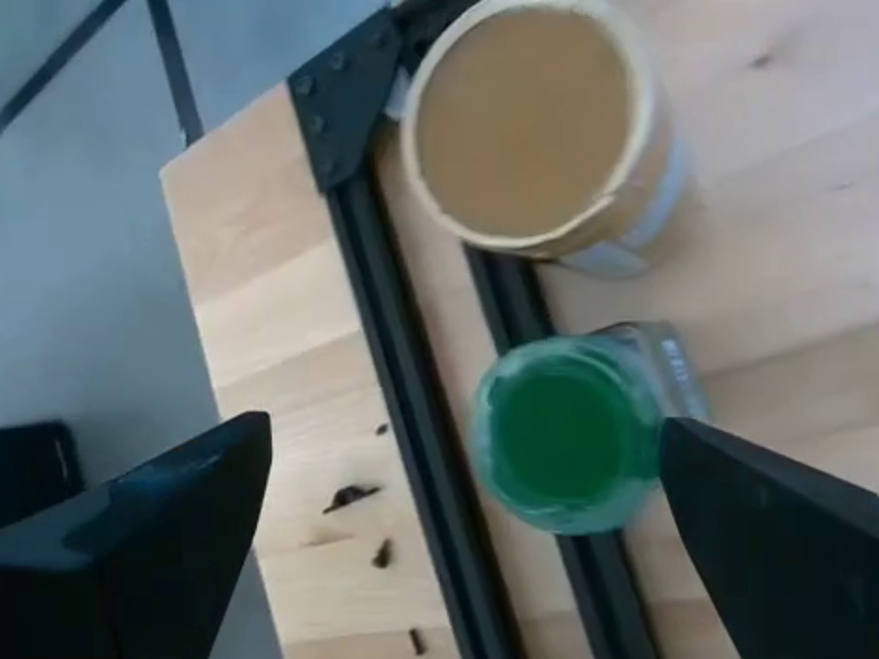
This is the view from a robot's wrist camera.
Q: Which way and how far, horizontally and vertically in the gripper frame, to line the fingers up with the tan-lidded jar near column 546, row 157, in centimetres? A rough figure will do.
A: To center the tan-lidded jar near column 546, row 157 on the tool axis, the gripper moves 2 centimetres right and 5 centimetres up.
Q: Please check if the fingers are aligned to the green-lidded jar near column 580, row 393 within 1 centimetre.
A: no
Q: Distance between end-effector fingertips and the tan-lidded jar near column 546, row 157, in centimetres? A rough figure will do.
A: 7 centimetres in a straight line.
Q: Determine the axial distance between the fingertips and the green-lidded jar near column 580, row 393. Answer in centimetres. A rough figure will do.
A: Looks like 3 centimetres.
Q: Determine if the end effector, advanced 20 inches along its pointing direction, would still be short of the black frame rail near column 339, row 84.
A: no
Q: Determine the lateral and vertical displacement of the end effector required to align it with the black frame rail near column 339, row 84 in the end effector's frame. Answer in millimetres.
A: The gripper should go 37 millimetres left and 72 millimetres up.
